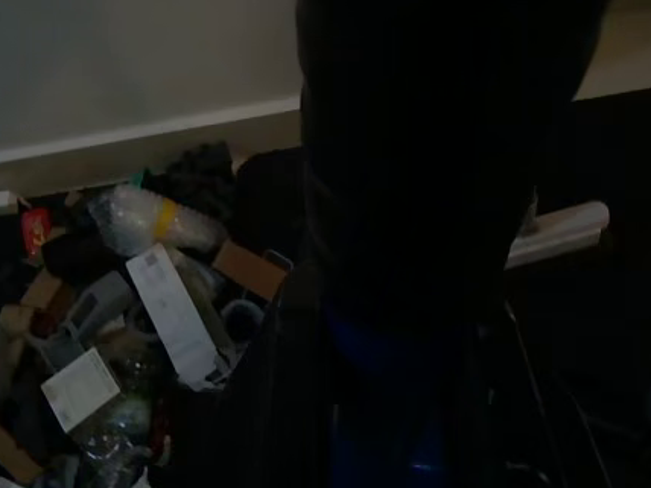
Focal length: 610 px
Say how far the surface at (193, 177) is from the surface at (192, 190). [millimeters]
18 millimeters

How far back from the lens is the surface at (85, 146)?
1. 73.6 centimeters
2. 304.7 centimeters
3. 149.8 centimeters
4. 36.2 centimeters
1

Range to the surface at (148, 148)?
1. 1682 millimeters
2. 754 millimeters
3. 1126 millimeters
2

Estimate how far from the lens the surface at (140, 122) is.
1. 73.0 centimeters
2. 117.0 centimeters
1

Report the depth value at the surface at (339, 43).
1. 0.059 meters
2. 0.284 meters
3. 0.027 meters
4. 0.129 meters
1

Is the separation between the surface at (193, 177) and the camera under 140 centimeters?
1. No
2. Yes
2

